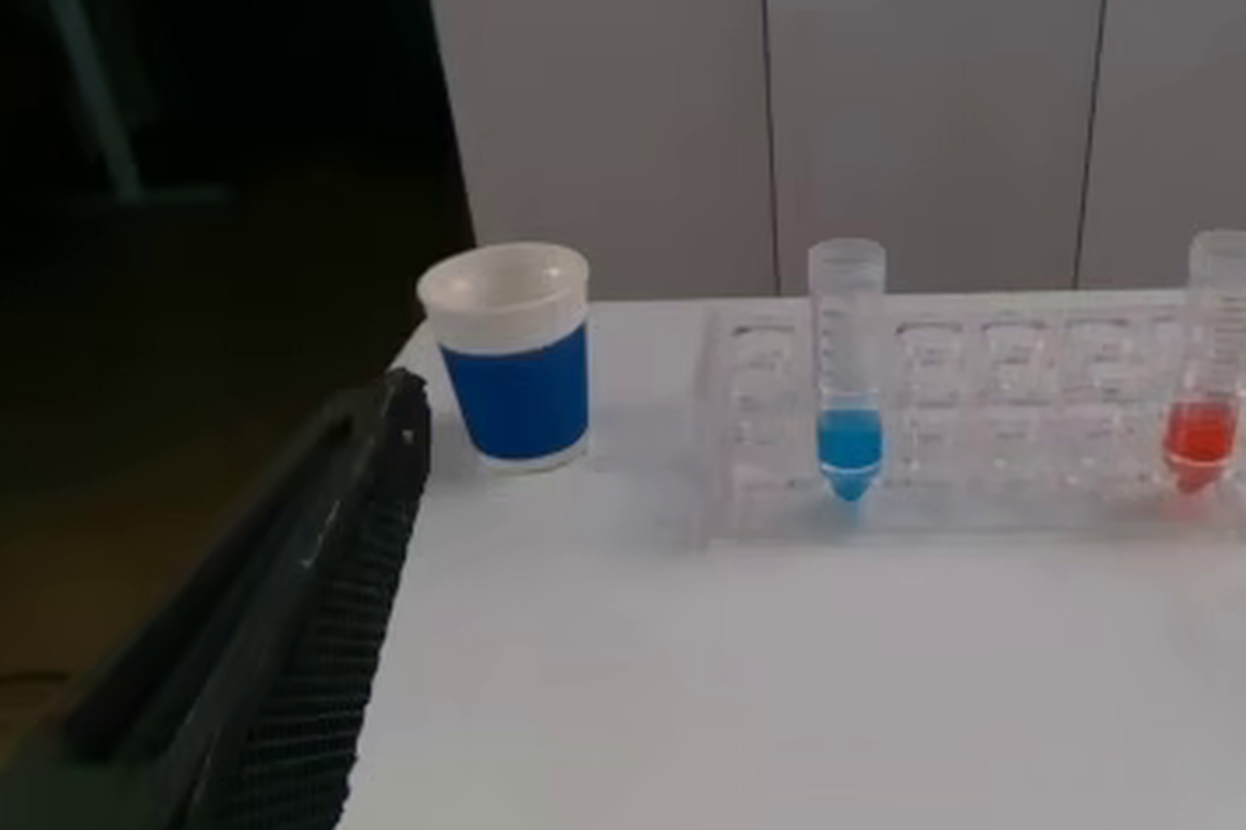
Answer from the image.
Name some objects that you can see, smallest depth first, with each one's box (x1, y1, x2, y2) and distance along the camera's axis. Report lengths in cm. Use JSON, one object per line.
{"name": "tube with blue liquid", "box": [808, 238, 886, 501], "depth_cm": 43.8}
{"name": "blue and white paper cup", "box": [416, 242, 588, 469], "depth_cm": 49.6}

